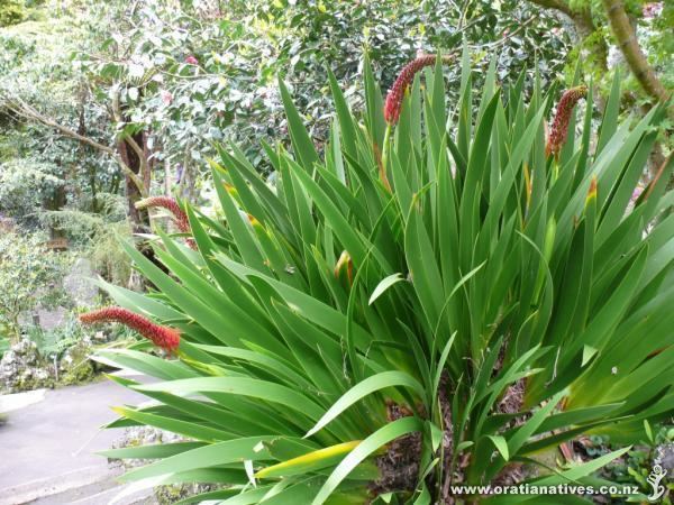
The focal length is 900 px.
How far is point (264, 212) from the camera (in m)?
2.175
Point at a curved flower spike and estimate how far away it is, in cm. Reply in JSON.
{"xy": [136, 324], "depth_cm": 199.2}
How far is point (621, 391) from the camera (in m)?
2.034
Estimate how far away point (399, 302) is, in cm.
206.4
